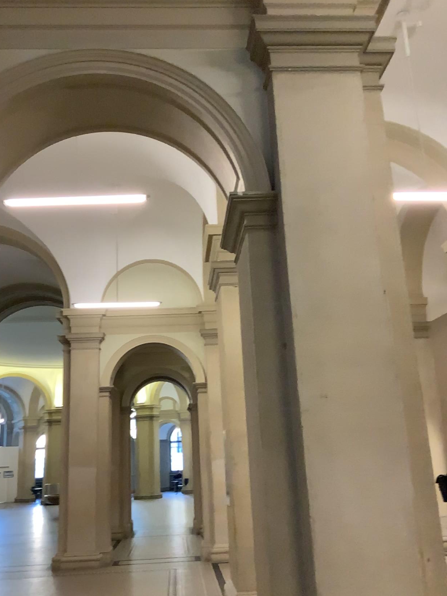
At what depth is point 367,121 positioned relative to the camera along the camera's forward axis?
3.42 meters

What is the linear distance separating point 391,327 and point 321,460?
0.80 m

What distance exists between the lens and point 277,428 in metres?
3.06

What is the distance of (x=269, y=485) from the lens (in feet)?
10.0

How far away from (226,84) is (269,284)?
134cm

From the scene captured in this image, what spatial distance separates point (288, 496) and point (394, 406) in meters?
0.71

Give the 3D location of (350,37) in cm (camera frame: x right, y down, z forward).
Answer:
(76, -156, 349)

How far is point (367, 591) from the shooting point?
270 centimetres

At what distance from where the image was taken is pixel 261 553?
306cm

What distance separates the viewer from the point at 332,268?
3.13 meters

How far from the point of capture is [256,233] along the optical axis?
3356mm

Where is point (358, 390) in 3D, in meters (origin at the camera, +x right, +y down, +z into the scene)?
(0.69, 0.47, 2.96)

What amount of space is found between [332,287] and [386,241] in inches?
19.0

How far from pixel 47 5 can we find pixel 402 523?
143 inches

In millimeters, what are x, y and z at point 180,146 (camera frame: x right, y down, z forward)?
(-304, -1064, 4047)

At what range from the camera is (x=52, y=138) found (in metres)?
4.06

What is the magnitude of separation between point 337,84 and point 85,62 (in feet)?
5.09

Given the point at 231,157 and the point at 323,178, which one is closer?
the point at 323,178

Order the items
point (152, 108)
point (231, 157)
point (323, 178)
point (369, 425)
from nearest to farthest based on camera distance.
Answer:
1. point (369, 425)
2. point (323, 178)
3. point (231, 157)
4. point (152, 108)

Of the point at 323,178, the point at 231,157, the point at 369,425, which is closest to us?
the point at 369,425

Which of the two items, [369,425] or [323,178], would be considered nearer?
[369,425]

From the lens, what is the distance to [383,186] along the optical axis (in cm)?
345

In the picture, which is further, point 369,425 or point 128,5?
point 128,5
